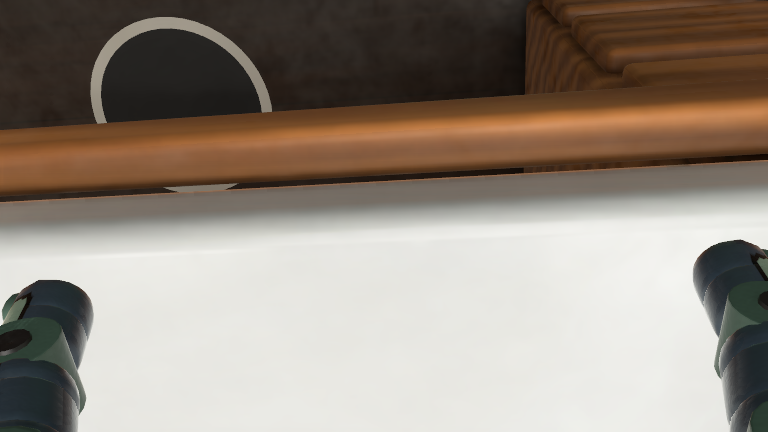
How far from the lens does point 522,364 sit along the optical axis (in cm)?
30.7

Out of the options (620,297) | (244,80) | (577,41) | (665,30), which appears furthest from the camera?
(244,80)

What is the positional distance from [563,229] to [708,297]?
0.192 m

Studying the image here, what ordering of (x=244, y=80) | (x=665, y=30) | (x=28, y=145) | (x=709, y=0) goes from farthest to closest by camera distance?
(x=244, y=80) > (x=709, y=0) > (x=665, y=30) > (x=28, y=145)

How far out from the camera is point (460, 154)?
310 mm

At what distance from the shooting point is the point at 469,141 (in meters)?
0.306

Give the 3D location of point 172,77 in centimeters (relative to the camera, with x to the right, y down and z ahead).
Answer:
(-35.5, -23.2, 103.8)

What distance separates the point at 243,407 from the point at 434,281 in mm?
131

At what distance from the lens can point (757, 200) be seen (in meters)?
0.264

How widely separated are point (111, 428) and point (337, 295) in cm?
16.3

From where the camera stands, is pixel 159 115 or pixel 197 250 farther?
pixel 159 115

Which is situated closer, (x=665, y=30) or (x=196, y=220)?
(x=196, y=220)

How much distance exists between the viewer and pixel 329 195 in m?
0.298

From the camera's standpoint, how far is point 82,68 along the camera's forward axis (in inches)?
40.97

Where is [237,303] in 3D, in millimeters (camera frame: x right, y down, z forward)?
(-71, 42, 300)

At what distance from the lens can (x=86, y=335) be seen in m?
0.089

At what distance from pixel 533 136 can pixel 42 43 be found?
39.16 inches

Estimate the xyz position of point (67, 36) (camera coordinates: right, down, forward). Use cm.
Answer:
(-52.0, -29.5, 101.6)

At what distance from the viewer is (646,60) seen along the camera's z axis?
0.556 m

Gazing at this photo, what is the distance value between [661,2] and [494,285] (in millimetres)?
595

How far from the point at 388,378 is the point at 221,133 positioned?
152mm

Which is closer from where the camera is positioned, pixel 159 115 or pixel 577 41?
pixel 577 41

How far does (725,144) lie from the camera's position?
0.980 ft
